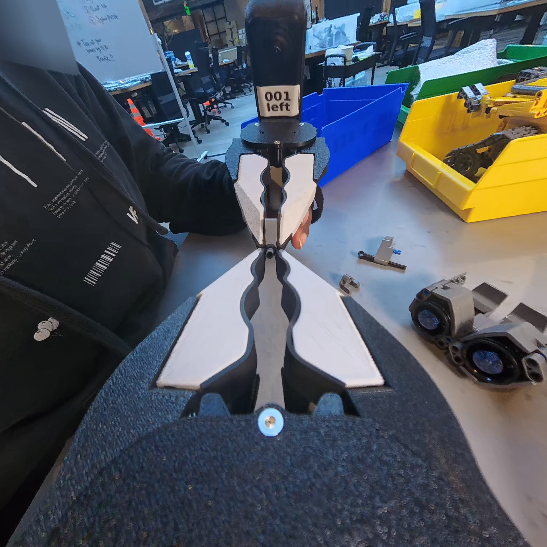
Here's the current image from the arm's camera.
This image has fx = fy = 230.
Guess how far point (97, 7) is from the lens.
Roughly 1.893 meters
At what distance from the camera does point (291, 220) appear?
Roughly 0.160 meters
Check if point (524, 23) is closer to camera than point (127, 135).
No
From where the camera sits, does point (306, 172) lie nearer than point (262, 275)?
No
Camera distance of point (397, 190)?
Roughly 0.381 meters
